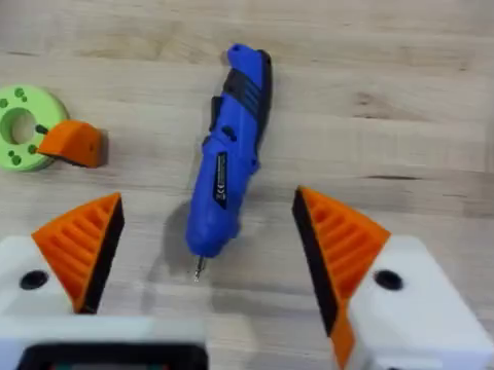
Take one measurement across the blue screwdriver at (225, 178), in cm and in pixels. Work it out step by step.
Physical span ~ 19.9 cm
Opposite edges: (209, 257), (252, 50)
Span in pixels = sqrt((252 - 209)**2 + (257 - 50)**2) = 211 px
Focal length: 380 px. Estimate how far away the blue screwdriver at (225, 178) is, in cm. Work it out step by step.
Depth = focal length * physical span / span in pixels = 380 * 19.9 / 211 = 35.8 cm
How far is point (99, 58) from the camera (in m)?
0.400
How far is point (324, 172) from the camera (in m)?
0.378
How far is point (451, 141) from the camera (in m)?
0.375
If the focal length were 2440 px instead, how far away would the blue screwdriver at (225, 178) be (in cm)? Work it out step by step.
Depth = focal length * physical span / span in pixels = 2440 * 19.9 / 211 = 230.1 cm
